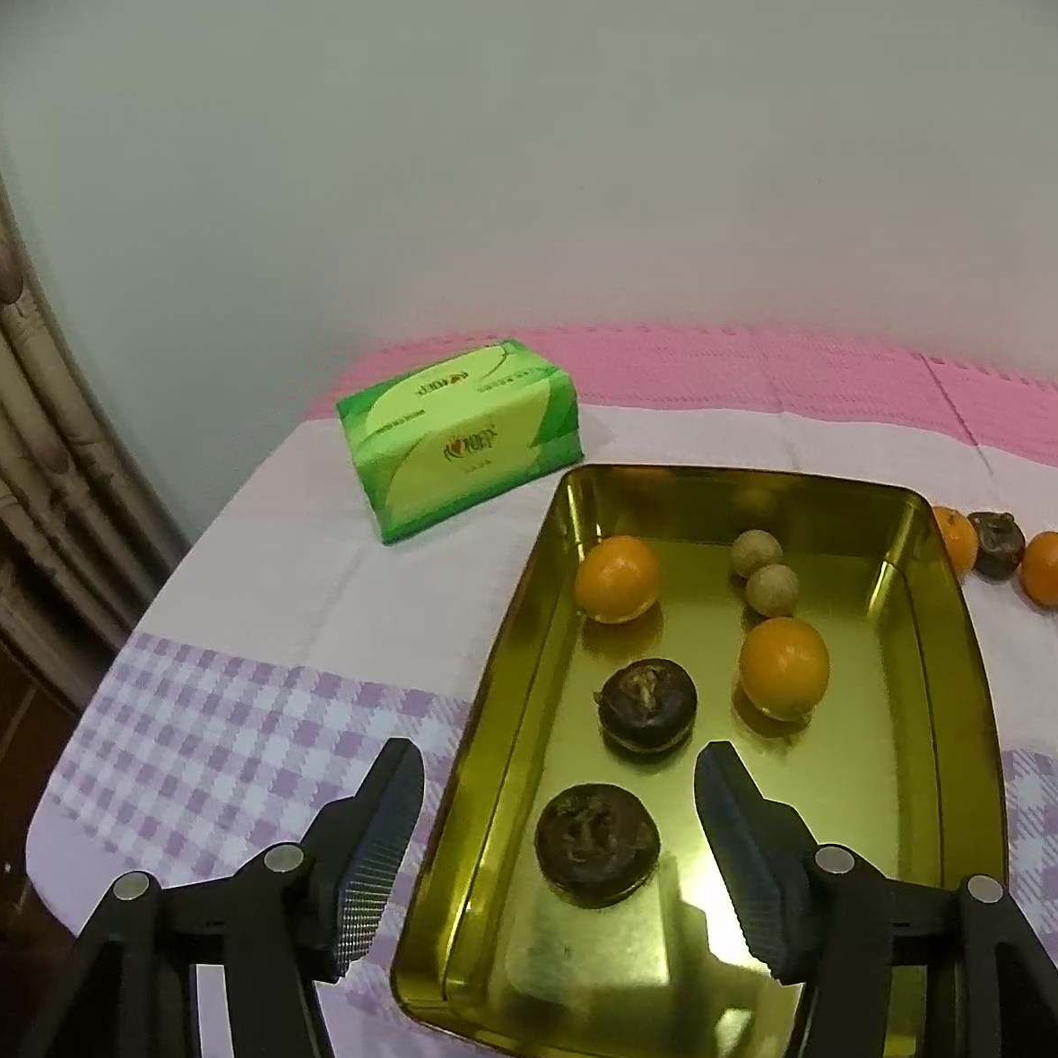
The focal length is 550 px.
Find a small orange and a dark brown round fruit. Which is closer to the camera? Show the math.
Small orange: pixel (616, 583), depth ≈ 22.9 cm
Dark brown round fruit: pixel (596, 842), depth ≈ 16.4 cm
Comparison: 16.4 < 22.9
Answer: dark brown round fruit
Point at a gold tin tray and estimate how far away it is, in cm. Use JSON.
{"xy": [651, 987], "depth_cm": 14.9}
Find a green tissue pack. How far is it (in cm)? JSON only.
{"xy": [442, 437], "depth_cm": 28.3}
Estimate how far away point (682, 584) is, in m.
0.258
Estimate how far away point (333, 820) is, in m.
0.083
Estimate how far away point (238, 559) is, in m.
0.334
